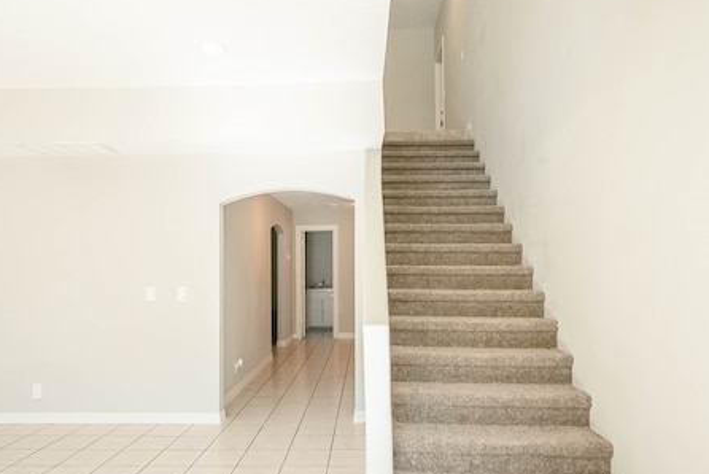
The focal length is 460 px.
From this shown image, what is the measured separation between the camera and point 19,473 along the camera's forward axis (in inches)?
117

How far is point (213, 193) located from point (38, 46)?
161 cm

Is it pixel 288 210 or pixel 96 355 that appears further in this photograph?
pixel 288 210

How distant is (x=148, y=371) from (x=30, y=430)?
1.08 m

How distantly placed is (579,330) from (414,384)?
1.05 metres

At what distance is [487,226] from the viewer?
404 centimetres

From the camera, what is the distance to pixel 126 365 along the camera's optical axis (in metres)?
4.00

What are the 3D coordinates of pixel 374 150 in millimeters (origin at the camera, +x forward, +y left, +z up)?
(3809, -162, 704)

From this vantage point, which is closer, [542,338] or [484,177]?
[542,338]

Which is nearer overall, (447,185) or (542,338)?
(542,338)

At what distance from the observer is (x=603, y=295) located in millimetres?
2462

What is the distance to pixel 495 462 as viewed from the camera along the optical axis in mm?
2366

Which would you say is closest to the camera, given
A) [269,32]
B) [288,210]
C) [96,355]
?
[269,32]

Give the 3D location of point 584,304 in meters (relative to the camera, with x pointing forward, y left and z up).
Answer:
(2.68, -1.35, -0.40)

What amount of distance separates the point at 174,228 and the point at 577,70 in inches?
132

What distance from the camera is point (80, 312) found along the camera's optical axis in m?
4.05

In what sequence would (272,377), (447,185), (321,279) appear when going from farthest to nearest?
(321,279) > (272,377) > (447,185)

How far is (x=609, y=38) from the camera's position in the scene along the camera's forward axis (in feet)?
8.11

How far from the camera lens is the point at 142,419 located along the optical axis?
3.95 metres

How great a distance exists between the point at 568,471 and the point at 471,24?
5128 mm

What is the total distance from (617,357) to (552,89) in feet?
6.03

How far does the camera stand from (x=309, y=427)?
379 centimetres

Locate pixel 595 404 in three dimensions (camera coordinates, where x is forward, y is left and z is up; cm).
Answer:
(251, -134, -94)
